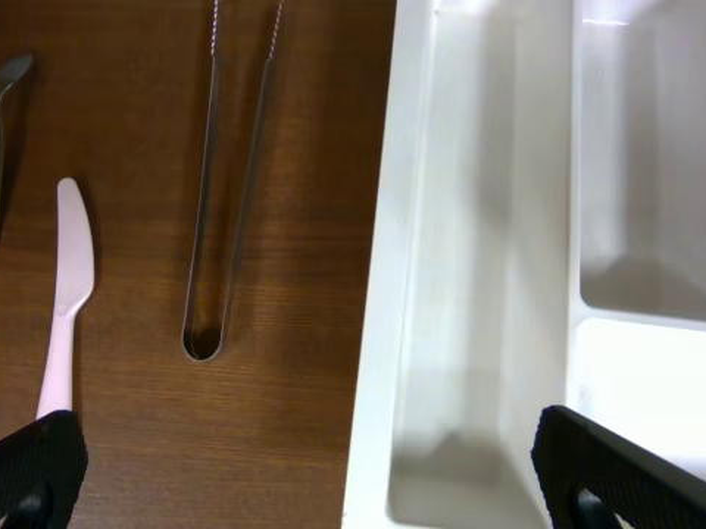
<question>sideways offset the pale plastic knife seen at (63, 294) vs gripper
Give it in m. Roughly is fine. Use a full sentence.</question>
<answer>Compared with the fingertips, the pale plastic knife seen at (63, 294) sits off to the side by 0.14 m left.</answer>
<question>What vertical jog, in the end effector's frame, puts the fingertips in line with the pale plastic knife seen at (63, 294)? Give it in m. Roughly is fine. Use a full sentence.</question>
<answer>In the tool frame, the vertical correction needed to align with the pale plastic knife seen at (63, 294) is 0.06 m down.</answer>
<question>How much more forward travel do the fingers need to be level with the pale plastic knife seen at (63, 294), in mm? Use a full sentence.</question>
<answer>In the gripper's forward direction, the gap from the tips to the pale plastic knife seen at (63, 294) measures 165 mm.</answer>
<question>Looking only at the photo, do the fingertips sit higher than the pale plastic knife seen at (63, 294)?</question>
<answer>No.</answer>
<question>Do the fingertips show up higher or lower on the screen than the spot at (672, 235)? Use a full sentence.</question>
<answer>The fingertips are lower in the camera image.</answer>
